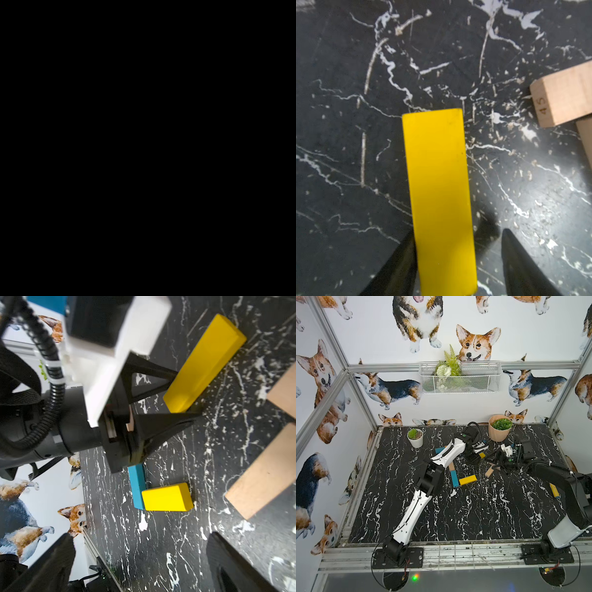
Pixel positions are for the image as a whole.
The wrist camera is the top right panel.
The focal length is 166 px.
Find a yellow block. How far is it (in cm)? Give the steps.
Location: (438, 179)
Opposite edges: (411, 207), (470, 201)
Size in the image = √((470 - 411)² + (207 - 201)²) = 59 px
Real size ≈ 2.7 cm
Distance from the camera = focal length × real size / size in the image = 166 × 2.7 / 59 = 7.6 cm
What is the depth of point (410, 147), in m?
0.07
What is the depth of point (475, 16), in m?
0.09
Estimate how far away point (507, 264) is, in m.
0.09
